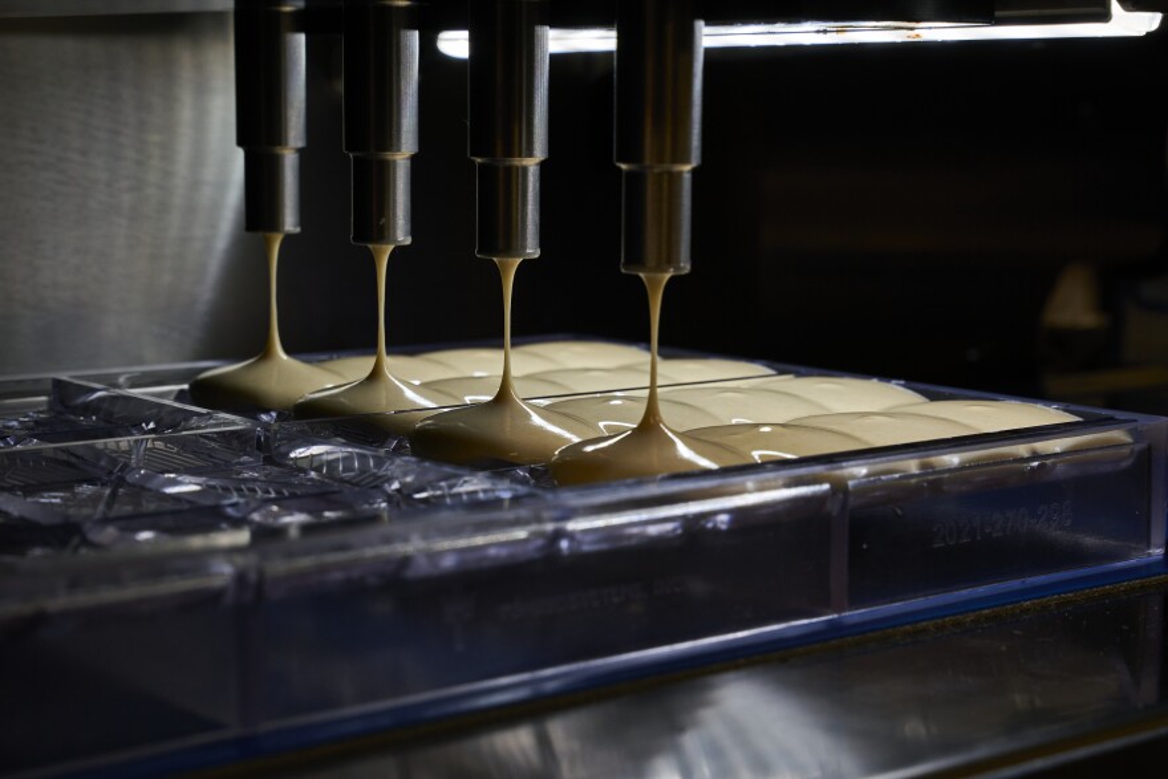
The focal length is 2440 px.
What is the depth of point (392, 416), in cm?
53.2
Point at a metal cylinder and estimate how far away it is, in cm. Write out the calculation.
Pixel: (656, 220)
Endpoints: (655, 272), (657, 170)
Span in the image = sqrt((657 - 655)^2 + (272 - 170)^2) = 102 px
Real span: about 1.9 cm
Depth = focal length * real span / span in the image = 2440 * 1.9 / 102 = 45.5 cm
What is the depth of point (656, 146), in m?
0.447
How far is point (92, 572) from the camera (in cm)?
37.9
